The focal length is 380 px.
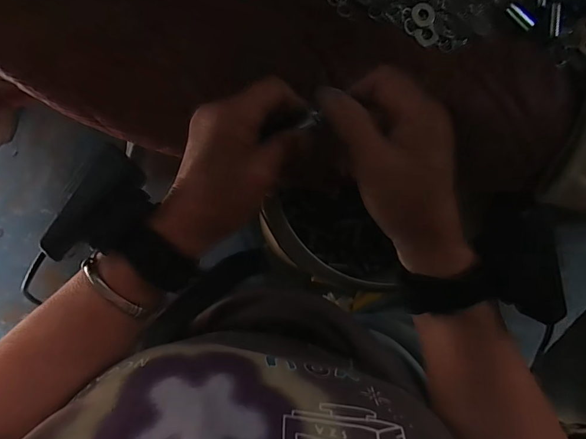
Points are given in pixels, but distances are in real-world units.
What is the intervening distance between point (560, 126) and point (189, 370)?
39.0 centimetres

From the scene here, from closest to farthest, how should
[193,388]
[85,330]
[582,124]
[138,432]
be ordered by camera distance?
1. [138,432]
2. [193,388]
3. [85,330]
4. [582,124]

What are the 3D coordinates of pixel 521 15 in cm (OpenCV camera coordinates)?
(21.2, -18.8, 36.5)

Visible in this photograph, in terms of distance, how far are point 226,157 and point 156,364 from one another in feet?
0.415

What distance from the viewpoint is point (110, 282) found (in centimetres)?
22.1

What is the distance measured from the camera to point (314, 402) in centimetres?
20.5

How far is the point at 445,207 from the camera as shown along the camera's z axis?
0.227 metres

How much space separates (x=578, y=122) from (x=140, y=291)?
0.406 m

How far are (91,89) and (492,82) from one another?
0.363 m

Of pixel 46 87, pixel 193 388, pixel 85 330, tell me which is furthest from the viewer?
pixel 46 87

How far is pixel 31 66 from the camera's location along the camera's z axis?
293mm

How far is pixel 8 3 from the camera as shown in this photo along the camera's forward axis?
27.7 centimetres

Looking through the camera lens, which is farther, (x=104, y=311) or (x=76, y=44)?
(x=76, y=44)

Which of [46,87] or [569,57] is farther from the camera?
[569,57]

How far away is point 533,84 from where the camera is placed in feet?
1.222

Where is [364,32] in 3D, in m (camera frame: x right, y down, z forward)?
(0.063, -0.165, 0.342)

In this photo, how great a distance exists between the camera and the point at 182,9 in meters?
0.320

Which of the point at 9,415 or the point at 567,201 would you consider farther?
the point at 567,201

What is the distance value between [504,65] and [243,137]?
29.1 centimetres

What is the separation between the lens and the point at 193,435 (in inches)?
6.72

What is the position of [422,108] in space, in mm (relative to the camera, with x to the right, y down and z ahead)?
(76, -65, 227)

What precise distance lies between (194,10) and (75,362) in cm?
28.5

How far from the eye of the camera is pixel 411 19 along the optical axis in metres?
0.351
